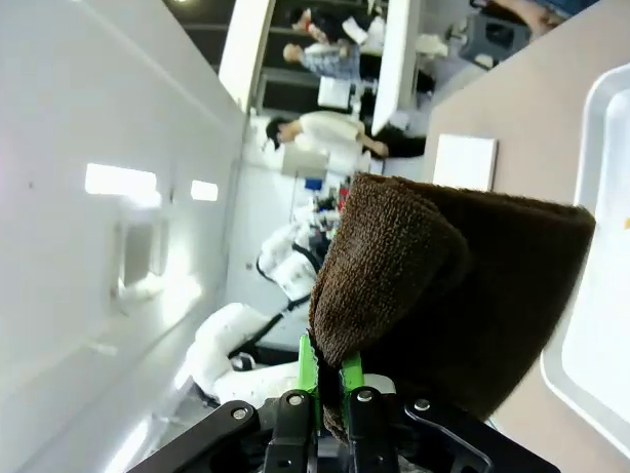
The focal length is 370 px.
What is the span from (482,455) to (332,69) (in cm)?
395.1

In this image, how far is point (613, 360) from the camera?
274mm

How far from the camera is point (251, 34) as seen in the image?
5.436m

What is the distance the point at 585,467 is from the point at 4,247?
210.5 cm

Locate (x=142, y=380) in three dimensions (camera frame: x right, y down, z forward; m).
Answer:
(-1.602, 1.322, 3.046)

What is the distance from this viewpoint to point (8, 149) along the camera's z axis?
131.1 cm

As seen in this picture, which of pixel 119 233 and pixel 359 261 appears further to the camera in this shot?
pixel 119 233

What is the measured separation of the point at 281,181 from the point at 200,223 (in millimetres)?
1994

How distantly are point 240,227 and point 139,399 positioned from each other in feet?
11.461

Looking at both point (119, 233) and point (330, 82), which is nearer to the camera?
point (119, 233)

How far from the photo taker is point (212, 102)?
4316 mm

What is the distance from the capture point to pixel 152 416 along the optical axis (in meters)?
3.259

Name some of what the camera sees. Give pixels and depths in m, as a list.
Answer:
- tray (614, 300): 0.291 m

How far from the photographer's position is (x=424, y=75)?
12.426 feet

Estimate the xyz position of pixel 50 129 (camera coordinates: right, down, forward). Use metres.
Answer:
(-1.418, -0.580, 1.607)

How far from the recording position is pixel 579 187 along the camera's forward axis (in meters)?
0.345

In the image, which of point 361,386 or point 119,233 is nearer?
point 361,386

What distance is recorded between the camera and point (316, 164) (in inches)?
240.38
